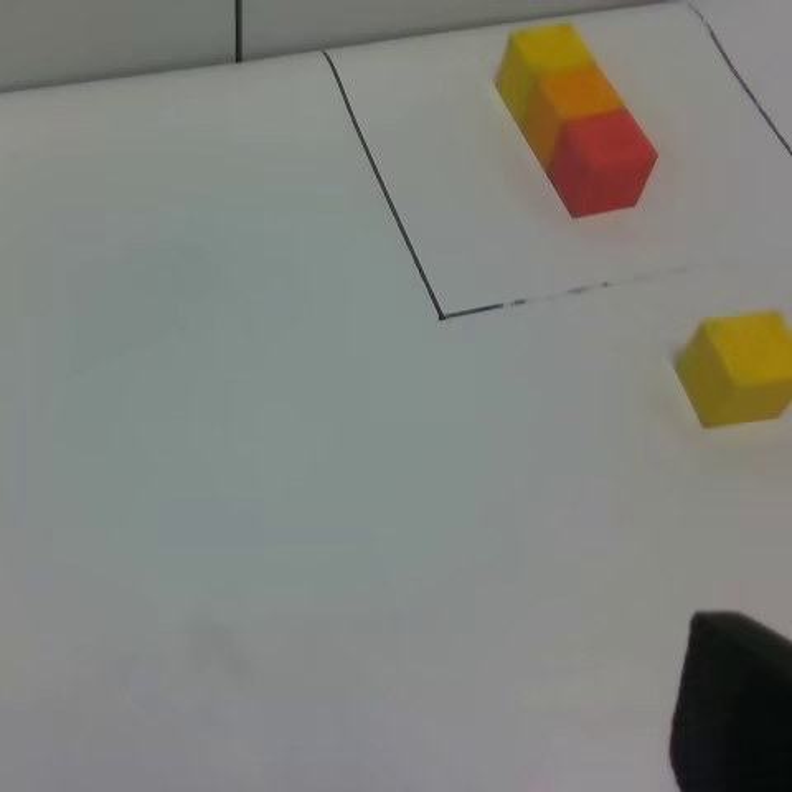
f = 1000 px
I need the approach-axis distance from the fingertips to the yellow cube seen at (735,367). 33.8 cm
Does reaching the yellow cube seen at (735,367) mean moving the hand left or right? Right
